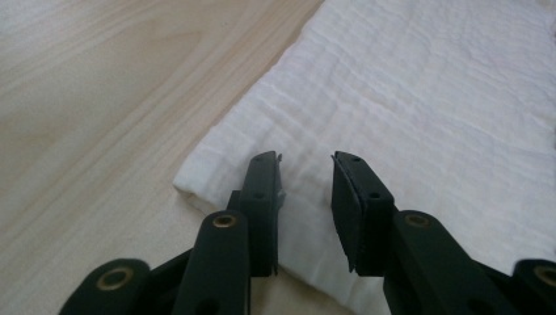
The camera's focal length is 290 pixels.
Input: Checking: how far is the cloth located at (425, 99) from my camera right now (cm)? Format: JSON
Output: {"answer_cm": 15.7}
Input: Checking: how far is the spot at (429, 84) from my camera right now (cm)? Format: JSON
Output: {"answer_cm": 16.3}
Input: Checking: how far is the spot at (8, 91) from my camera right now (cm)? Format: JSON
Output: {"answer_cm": 11.3}
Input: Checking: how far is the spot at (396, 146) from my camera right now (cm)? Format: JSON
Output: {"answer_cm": 13.9}
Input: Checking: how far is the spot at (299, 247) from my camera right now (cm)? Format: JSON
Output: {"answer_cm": 10.0}
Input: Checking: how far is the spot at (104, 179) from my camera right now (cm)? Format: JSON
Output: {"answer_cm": 10.6}
